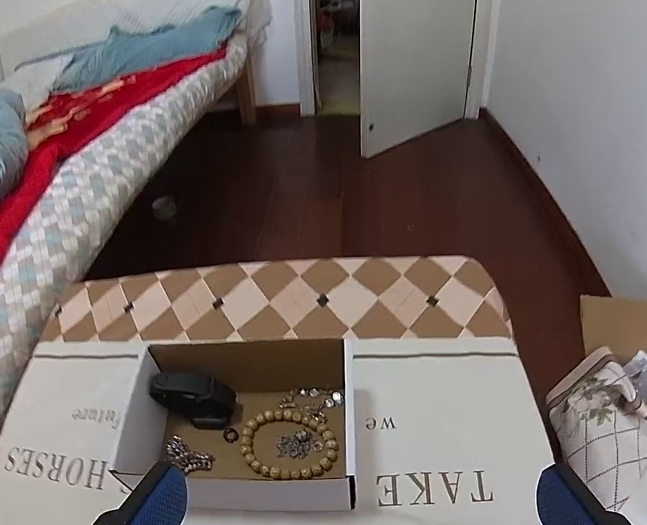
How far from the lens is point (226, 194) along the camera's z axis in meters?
1.585

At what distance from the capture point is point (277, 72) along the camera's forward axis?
2.046 metres

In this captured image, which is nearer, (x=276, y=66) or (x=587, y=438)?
(x=587, y=438)

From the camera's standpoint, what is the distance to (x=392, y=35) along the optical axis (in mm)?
1490

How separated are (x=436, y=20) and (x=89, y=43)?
1.690 m

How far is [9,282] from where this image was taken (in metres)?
0.535

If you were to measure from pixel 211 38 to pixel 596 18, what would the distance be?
55.19 inches

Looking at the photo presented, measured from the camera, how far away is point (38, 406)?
0.379 meters

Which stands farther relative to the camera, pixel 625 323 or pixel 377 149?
pixel 377 149

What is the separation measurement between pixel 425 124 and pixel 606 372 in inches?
61.37

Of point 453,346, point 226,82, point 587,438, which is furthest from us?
point 226,82

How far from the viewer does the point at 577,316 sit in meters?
1.025

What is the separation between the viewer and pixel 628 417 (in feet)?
1.863

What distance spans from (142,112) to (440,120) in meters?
1.445

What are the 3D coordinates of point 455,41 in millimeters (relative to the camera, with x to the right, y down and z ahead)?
(584, -1086, 1759)

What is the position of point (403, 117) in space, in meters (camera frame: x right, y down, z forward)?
(0.336, -0.651, 1.774)

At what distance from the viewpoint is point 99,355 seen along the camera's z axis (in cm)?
43.0

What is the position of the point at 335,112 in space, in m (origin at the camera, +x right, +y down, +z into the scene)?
(0.053, -0.822, 2.210)

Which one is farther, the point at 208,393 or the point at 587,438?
the point at 587,438

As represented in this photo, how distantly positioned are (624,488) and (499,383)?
37.8 cm

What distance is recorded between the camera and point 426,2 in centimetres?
150.1

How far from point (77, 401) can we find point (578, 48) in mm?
1500

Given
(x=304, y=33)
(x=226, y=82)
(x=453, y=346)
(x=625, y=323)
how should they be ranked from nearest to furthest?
(x=453, y=346)
(x=625, y=323)
(x=226, y=82)
(x=304, y=33)
